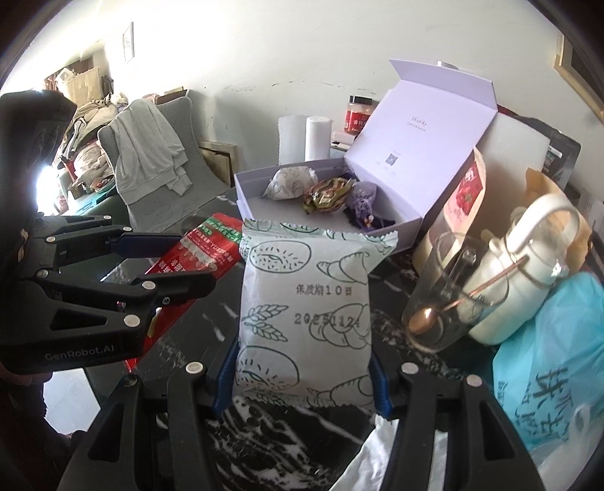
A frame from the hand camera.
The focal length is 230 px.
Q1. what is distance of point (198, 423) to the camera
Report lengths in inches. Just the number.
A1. 2.0

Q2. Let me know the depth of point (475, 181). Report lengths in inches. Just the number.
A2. 7.3

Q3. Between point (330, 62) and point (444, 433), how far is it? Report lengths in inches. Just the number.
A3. 31.8

